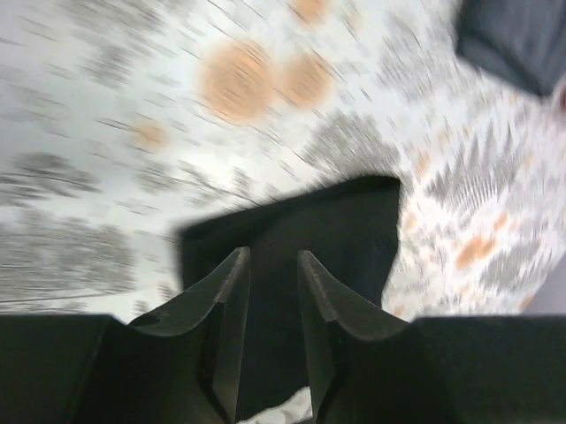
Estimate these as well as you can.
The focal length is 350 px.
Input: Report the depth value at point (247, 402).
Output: 32.4 centimetres
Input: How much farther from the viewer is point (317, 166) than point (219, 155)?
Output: 3.9 centimetres
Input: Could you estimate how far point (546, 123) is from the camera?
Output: 35.8 centimetres
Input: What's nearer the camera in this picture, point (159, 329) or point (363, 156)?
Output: point (159, 329)
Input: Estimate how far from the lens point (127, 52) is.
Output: 14.5 centimetres
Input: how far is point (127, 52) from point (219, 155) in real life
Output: 6.6 centimetres
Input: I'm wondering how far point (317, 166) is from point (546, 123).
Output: 29.4 centimetres
